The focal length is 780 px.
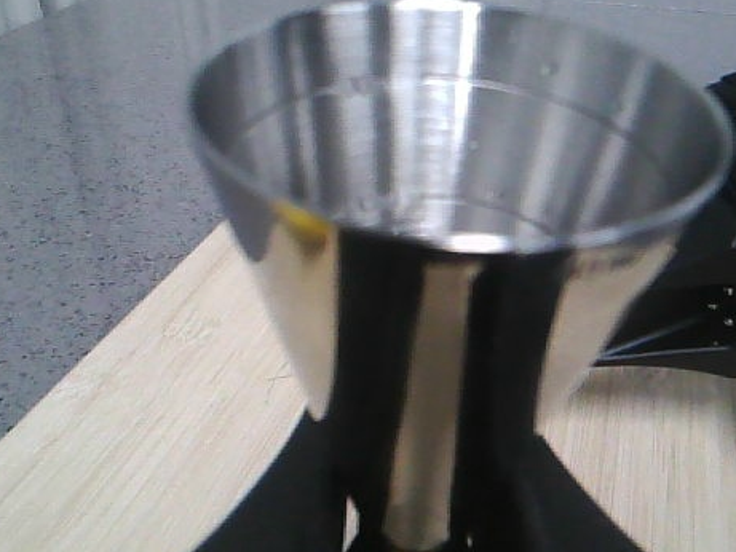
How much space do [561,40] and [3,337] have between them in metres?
0.286

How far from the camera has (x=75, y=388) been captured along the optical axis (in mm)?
273

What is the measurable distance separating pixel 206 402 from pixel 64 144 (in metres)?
0.270

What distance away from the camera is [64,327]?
1.084 ft

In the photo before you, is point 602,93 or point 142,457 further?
point 142,457

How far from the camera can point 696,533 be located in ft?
0.713

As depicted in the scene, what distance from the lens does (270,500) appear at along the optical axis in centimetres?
8.1

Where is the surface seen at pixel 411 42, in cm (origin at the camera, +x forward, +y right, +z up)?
(10.4, 0.6, 3.1)

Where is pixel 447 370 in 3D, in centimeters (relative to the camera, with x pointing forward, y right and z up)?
(6.8, 0.7, -0.8)

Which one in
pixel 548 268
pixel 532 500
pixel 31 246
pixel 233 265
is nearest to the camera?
pixel 548 268

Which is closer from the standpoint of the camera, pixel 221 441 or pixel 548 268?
pixel 548 268

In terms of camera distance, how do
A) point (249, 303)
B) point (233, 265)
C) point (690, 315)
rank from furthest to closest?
point (233, 265), point (249, 303), point (690, 315)

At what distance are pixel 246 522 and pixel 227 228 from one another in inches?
11.36

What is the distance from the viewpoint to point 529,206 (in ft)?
0.359

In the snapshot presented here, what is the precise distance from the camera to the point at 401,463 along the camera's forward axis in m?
0.081

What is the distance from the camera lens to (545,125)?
105 millimetres

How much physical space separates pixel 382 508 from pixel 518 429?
0.017m

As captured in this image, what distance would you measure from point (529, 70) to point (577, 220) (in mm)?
21

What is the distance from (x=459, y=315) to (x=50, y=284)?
1.071 feet

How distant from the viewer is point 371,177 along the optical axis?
0.358 feet

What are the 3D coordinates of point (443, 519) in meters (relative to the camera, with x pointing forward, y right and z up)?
(0.086, 0.008, -0.026)

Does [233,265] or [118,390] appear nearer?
[118,390]

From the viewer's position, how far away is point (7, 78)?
56.3 cm
